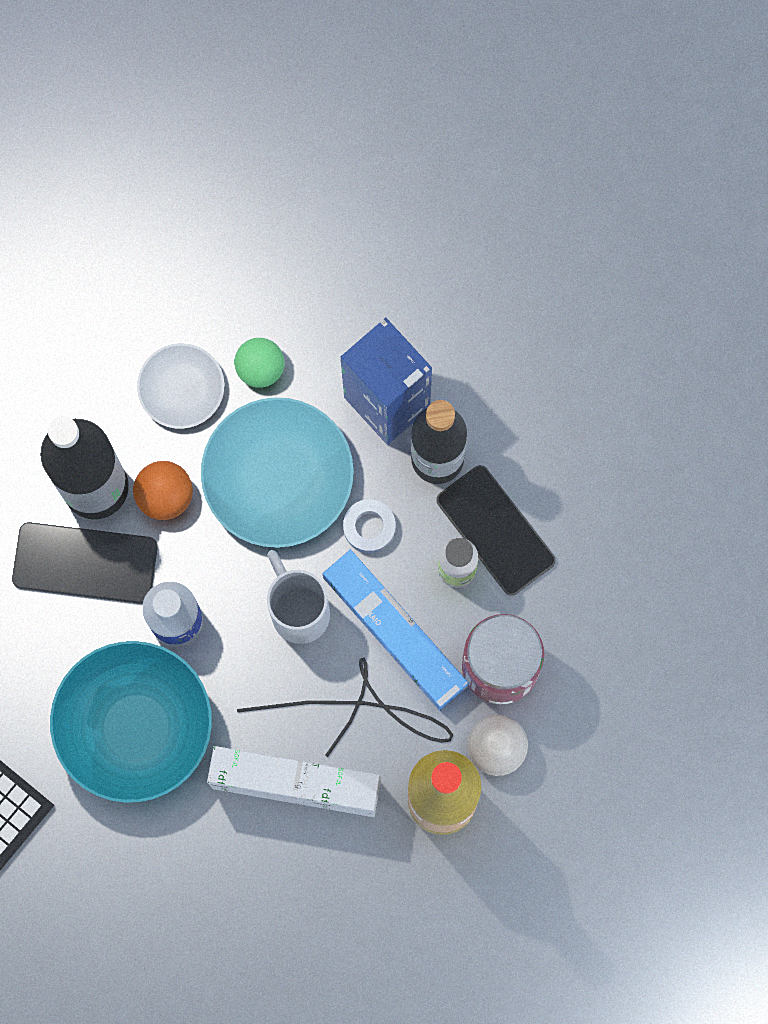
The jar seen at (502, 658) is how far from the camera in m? 2.91 meters
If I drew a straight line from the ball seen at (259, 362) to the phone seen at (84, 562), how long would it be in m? 0.30 meters
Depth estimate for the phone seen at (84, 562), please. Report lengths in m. 3.05 meters
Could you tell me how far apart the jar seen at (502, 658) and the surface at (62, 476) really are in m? 0.51 meters
